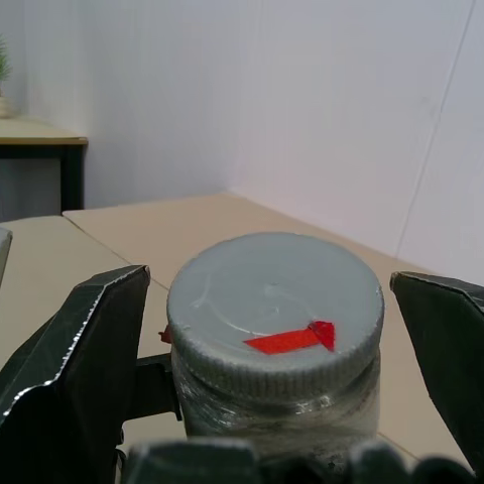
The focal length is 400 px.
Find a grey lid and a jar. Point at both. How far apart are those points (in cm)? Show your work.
Grey lid: pixel (257, 284), depth ≈ 8.0 cm
Jar: pixel (304, 400), depth ≈ 6.7 cm
Difference in the image plane ≈ 2.0 cm
Depth difference = 8.0 − 6.7 = 1.3 cm
Distance = √(difference in the image plane² + depth difference²) = √(2.0² + 1.3²) = 2.4 cm
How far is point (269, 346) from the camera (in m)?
0.066
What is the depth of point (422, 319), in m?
0.085
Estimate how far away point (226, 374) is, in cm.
6.5
